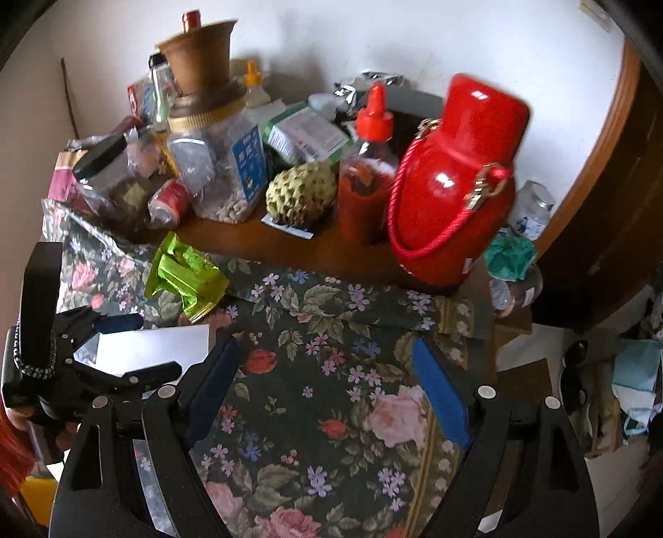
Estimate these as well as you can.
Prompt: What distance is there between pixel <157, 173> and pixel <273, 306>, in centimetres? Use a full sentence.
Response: A straight line from pixel <157, 173> to pixel <273, 306> would be 29.3cm long.

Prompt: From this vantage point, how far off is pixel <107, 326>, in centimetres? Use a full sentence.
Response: From the lens, pixel <107, 326> is about 18.1cm away.

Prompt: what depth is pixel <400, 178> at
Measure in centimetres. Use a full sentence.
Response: The estimated depth of pixel <400, 178> from the camera is 21.7cm.

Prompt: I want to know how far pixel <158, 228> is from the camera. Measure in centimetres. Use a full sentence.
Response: In camera coordinates, pixel <158, 228> has a depth of 30.8cm.

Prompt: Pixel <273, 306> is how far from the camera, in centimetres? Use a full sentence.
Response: Measured from the camera, pixel <273, 306> is 24.5cm away.

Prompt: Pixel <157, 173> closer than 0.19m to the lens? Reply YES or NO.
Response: NO.

